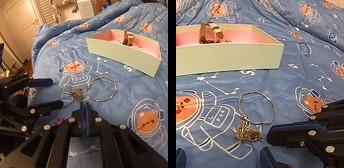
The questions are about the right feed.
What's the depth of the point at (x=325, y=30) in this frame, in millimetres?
564 mm.
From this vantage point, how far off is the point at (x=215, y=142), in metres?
0.13 m.
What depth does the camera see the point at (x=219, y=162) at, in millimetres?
112 mm.
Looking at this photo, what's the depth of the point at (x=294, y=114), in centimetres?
20 cm.
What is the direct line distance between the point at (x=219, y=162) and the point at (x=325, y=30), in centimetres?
63 cm.
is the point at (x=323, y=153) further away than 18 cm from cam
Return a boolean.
False
